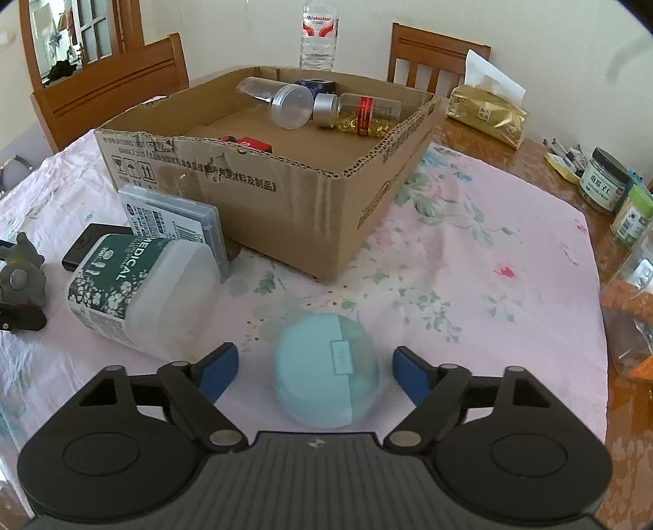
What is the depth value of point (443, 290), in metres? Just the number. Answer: 0.19
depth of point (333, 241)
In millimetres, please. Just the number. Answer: 159
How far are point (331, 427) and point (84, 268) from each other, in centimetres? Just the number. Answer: 16
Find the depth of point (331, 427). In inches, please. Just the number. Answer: 5
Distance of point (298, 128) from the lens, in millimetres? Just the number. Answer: 319
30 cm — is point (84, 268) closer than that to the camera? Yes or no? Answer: yes
